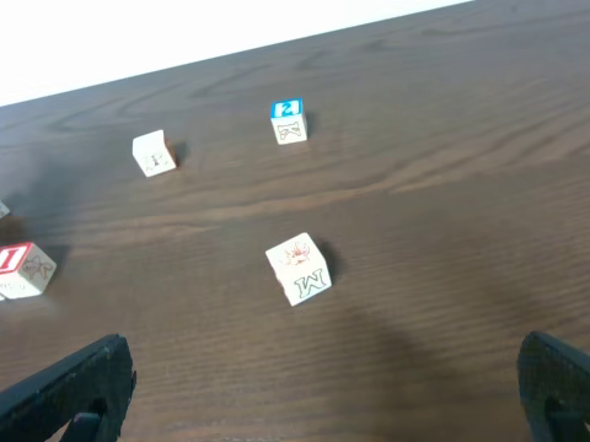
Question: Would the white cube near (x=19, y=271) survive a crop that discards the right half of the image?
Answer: yes

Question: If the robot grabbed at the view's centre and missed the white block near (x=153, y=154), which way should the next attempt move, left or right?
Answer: left

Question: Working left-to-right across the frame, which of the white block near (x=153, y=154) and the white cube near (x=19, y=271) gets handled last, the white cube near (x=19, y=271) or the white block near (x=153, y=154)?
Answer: the white block

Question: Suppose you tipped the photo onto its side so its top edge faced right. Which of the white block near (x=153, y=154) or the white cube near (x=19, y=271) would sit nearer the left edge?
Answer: the white cube

